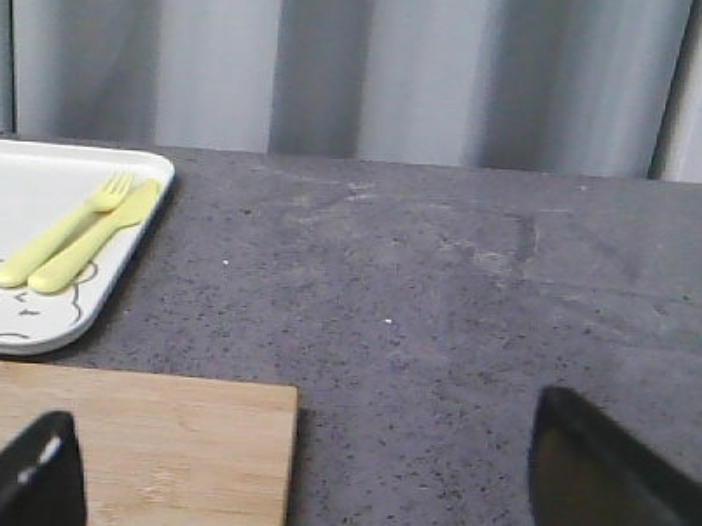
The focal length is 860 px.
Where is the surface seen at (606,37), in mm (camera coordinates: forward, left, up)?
(704, -206, 182)

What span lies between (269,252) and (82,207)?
5.39 inches

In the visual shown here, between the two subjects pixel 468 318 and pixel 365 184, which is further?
pixel 365 184

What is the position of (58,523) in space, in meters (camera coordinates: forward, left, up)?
(0.099, 0.034, -0.030)

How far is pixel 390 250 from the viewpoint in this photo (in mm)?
591

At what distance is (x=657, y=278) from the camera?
58.3cm

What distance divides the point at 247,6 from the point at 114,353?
351 millimetres

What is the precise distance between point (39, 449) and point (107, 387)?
0.322 metres

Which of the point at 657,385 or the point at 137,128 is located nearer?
the point at 657,385

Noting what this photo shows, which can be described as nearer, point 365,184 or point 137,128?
point 365,184

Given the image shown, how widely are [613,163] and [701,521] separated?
2.280 feet

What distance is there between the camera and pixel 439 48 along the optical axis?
2.322 ft

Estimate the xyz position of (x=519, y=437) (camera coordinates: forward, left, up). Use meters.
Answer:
(0.430, -0.082, -0.085)

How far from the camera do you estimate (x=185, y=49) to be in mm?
734

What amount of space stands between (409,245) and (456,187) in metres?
0.115

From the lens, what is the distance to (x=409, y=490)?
0.392m

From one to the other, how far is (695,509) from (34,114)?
2.402 ft

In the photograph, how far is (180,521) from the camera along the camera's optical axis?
34.0 centimetres

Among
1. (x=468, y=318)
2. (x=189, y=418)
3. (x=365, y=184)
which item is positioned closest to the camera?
(x=189, y=418)

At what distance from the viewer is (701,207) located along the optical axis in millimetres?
691

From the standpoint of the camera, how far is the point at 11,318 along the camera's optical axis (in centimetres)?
47.5

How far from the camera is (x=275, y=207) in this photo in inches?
25.12

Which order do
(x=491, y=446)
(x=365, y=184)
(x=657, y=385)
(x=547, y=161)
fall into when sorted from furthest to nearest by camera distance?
1. (x=547, y=161)
2. (x=365, y=184)
3. (x=657, y=385)
4. (x=491, y=446)
